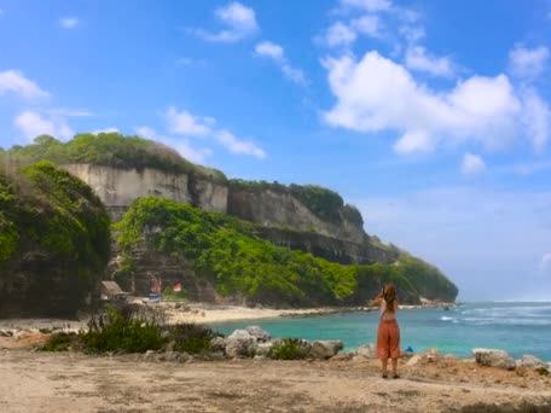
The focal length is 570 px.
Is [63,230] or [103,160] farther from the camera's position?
[103,160]

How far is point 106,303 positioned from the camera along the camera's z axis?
141ft

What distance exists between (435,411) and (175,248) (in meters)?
58.6

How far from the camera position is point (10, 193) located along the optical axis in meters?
34.0

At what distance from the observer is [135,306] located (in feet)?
124

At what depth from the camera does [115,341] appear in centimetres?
1325

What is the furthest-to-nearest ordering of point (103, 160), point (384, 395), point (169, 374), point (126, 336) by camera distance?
1. point (103, 160)
2. point (126, 336)
3. point (169, 374)
4. point (384, 395)

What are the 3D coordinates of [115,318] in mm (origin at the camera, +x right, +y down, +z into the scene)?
(-4007, 2803, 14552)

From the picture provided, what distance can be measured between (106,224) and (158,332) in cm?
3091

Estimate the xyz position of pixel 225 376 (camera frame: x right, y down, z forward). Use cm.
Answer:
(-83, 284, 962)

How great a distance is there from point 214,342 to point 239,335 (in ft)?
2.50

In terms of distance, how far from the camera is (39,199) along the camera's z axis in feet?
117

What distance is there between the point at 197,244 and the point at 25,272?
32.3m

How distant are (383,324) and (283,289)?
58.0m

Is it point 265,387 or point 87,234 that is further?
point 87,234

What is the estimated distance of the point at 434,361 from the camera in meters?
12.0

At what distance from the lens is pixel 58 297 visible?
36.0 m

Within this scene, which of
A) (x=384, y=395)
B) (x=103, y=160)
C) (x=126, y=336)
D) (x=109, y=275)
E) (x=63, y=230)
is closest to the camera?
(x=384, y=395)

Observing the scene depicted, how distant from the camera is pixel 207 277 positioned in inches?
2505

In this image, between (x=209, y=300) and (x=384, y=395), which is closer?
(x=384, y=395)

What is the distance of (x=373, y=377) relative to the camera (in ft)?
32.5

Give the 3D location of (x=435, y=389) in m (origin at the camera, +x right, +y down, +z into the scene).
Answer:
(2.41, 2.76, 8.54)

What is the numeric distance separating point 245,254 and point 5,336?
51.4 metres
